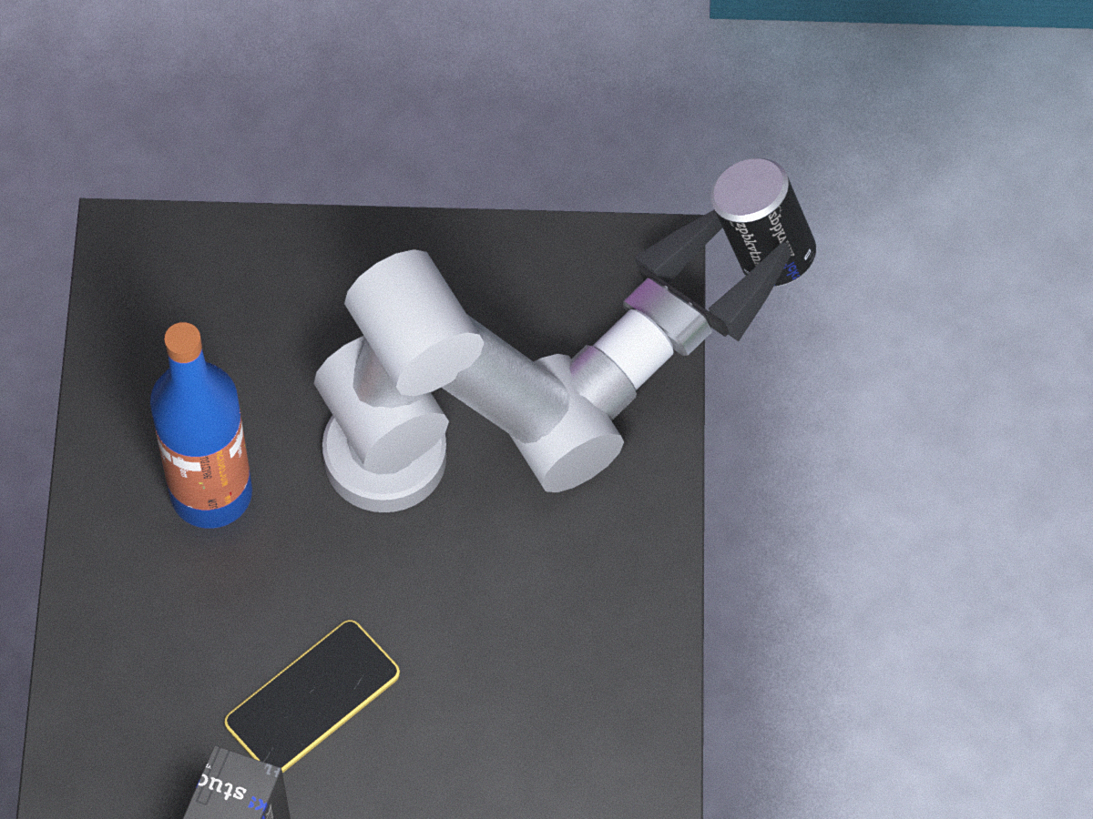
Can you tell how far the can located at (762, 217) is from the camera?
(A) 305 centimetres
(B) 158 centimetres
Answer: A
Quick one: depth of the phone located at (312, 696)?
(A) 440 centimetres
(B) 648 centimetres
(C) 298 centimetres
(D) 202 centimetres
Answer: C
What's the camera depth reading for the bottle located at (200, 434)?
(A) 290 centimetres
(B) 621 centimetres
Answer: A
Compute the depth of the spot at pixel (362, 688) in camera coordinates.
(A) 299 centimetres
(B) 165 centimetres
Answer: A
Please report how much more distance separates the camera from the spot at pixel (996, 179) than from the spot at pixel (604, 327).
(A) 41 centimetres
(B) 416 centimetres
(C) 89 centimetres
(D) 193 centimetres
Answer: C
